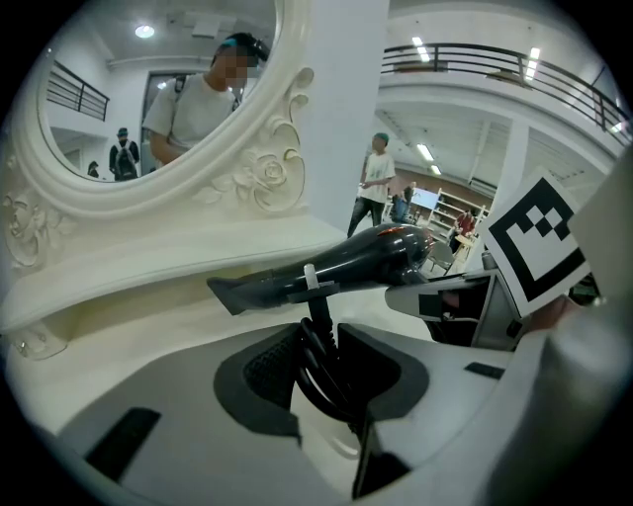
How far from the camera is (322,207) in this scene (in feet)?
1.475

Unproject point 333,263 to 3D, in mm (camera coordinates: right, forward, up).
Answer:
(17, 161, -15)

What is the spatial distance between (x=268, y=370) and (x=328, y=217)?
462mm

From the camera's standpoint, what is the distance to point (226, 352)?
0.197 ft

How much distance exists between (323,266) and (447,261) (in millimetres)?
2554

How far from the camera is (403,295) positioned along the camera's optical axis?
14.8cm

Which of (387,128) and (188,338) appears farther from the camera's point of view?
(387,128)

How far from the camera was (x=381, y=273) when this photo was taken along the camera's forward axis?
0.541ft

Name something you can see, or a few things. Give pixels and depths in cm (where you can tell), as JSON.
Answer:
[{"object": "hair dryer", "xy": [347, 262], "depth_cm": 16.2}, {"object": "plug", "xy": [314, 285]}, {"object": "bundled black cord", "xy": [318, 362]}]

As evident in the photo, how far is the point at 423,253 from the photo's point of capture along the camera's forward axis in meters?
0.169

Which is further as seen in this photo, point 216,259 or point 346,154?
point 346,154

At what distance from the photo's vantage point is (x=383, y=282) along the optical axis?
6.71 inches

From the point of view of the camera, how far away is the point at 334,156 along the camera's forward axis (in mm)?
396

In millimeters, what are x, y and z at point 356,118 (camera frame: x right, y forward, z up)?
(121, 377, 418)

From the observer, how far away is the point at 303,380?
9.0 cm

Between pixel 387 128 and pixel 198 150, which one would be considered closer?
pixel 198 150

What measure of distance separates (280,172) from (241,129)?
0.329 ft

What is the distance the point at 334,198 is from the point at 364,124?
0.949 ft
